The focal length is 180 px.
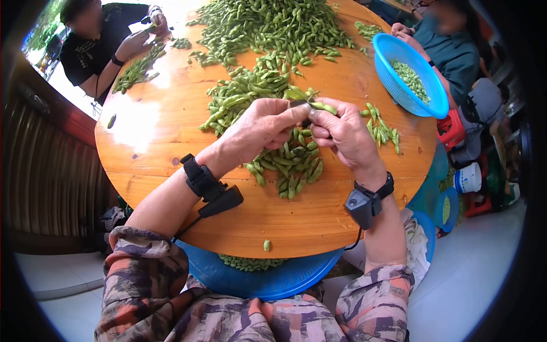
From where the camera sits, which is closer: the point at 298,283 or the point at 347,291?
the point at 347,291

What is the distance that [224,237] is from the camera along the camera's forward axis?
26.9 centimetres

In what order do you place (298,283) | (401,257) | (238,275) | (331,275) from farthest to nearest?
(331,275)
(238,275)
(298,283)
(401,257)

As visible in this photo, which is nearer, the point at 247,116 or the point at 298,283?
the point at 247,116

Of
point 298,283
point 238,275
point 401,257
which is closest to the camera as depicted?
point 401,257

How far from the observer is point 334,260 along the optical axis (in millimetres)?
292

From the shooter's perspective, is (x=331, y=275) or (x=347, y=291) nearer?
(x=347, y=291)

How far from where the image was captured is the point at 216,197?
0.247 m

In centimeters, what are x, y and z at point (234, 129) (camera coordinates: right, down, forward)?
(-3.8, -4.1, 21.9)

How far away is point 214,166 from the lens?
0.742 ft

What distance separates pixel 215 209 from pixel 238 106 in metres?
0.178

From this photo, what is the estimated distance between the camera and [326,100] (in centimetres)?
23.2

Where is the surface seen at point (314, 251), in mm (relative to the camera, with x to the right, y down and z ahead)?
(87, 157, 267)

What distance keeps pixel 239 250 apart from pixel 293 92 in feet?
0.858

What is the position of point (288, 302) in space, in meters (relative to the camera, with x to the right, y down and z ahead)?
(0.044, 0.255, 0.238)

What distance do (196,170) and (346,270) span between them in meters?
1.177

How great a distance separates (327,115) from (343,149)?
0.049 meters

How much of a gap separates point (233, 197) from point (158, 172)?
0.166 meters

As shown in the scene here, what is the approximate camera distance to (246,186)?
29.4 centimetres

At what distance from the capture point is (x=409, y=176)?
30.0 cm

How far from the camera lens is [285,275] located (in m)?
0.345

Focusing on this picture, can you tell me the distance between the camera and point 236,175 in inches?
11.75

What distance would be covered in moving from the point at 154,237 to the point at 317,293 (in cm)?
42.4
